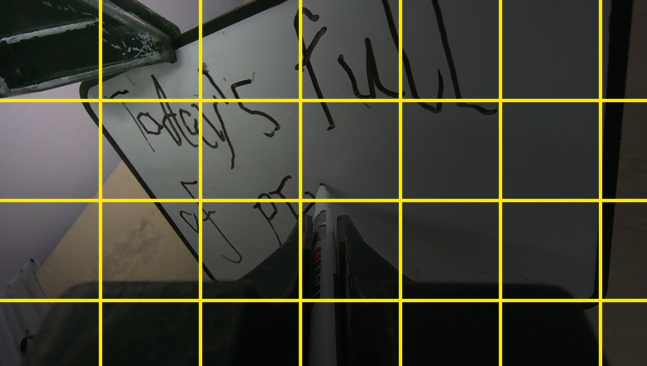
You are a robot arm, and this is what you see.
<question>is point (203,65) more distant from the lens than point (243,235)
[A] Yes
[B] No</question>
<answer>[B] No</answer>
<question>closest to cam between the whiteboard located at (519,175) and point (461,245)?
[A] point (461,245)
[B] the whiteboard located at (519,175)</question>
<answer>[B] the whiteboard located at (519,175)</answer>
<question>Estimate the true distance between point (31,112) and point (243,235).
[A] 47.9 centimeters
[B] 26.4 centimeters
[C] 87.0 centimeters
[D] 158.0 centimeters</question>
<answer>[A] 47.9 centimeters</answer>
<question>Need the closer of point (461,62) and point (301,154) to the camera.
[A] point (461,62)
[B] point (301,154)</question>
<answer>[A] point (461,62)</answer>
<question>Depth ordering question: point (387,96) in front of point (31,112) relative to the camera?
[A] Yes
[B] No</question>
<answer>[A] Yes</answer>
